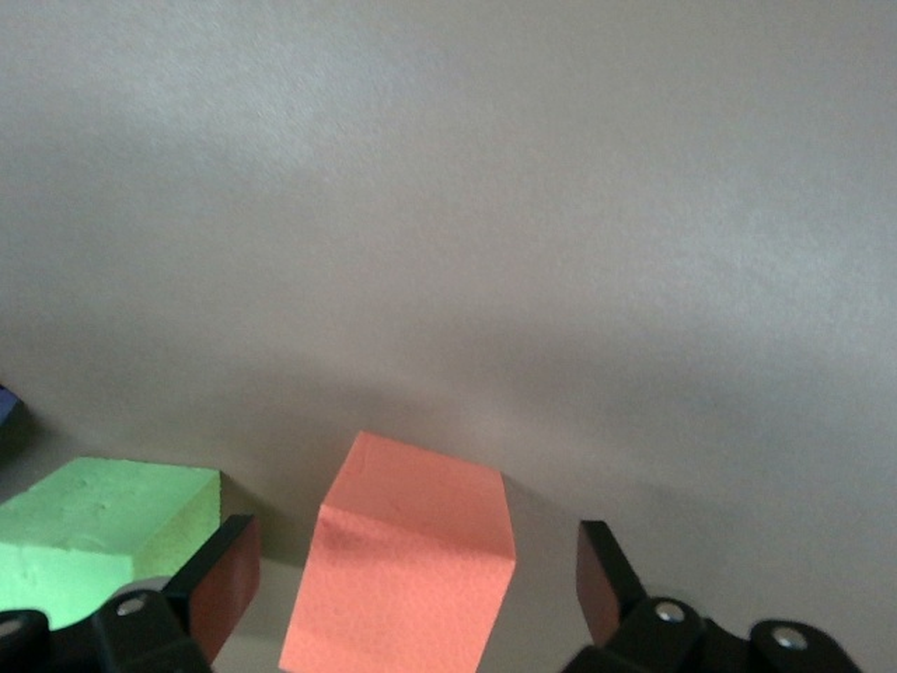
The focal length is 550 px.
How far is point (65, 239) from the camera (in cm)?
20.3
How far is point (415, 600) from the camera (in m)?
0.16
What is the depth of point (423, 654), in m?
0.17
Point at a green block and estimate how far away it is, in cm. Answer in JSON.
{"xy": [104, 525], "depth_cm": 17.8}
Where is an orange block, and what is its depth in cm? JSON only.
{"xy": [409, 568], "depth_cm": 16.0}
